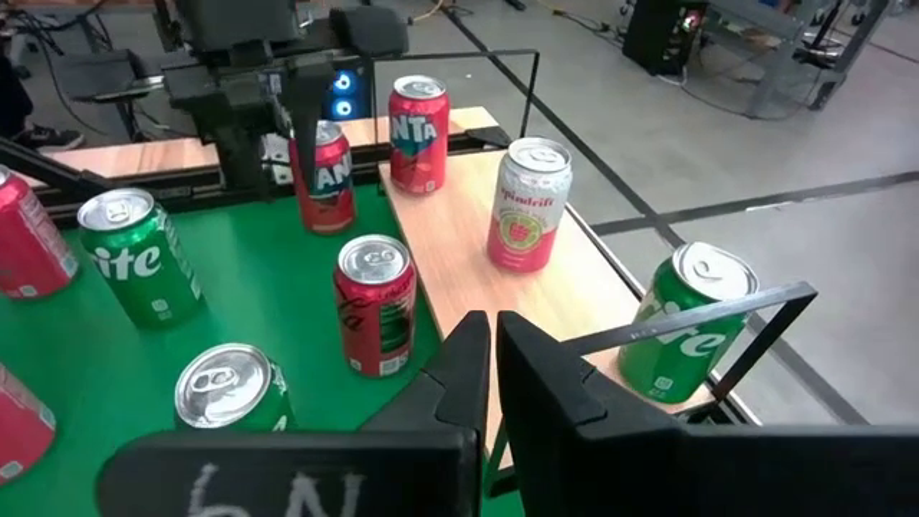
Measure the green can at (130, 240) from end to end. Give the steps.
Physical size ≈ 12.8 cm
Endpoints: (106, 192), (172, 323)
Size in pixels = √((172 − 106)² + (323 − 192)²) = 147 px
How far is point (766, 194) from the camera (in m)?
2.224
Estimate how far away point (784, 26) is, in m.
2.577
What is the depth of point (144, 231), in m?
0.378
